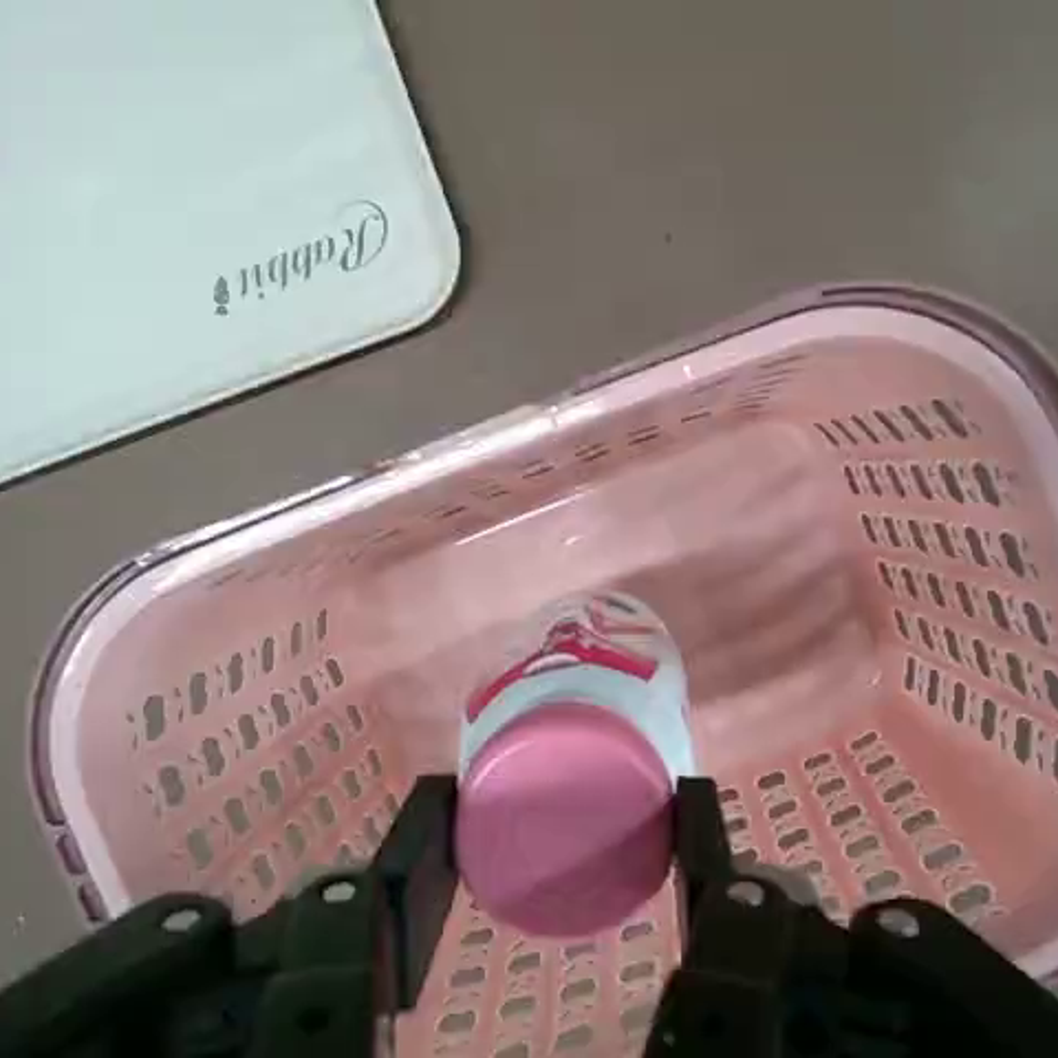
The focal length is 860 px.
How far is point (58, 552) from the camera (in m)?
0.399
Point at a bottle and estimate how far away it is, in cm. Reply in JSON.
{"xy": [574, 739], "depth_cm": 14.0}
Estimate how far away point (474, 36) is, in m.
0.371
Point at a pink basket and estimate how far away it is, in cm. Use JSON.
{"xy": [854, 490], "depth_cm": 35.9}
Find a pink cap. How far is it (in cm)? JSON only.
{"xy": [563, 827], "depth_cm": 13.9}
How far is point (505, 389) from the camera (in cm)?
38.7
